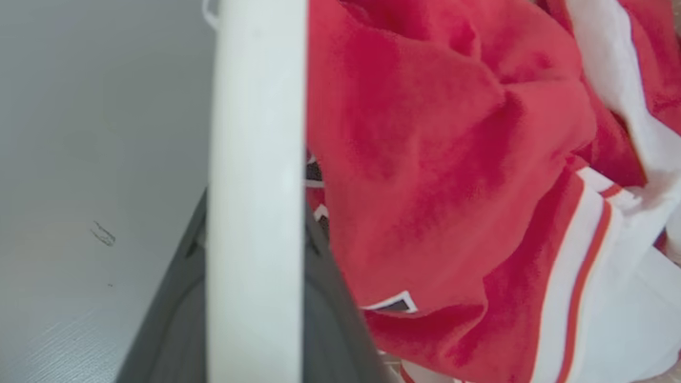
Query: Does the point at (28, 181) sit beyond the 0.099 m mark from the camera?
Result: Yes.
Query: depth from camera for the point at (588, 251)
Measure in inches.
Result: Around 6.1 in.
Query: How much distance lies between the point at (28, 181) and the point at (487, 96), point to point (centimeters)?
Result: Around 21.4 cm.
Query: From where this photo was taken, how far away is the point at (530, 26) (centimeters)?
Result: Around 14.0 cm.
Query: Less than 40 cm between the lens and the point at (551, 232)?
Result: Yes.
